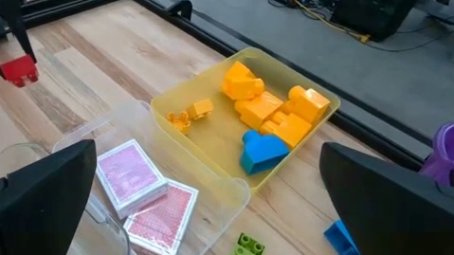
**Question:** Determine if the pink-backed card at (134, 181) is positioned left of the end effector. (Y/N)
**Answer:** Y

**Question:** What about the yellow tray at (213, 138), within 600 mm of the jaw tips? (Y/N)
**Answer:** Y

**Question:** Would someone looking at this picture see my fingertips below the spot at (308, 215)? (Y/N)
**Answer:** N.

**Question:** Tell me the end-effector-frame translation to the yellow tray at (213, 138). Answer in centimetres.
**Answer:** You'd move 4.0 cm right, 17.1 cm down and 33.9 cm forward.

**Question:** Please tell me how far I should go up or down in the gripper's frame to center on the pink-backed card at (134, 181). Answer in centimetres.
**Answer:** It's 16.6 cm down in the gripper's frame.

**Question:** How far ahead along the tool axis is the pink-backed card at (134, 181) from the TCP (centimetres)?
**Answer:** 21.8 cm in the pointing direction.

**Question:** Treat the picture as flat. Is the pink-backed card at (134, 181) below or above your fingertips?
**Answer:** The pink-backed card at (134, 181) appears below the fingertips in the picture.

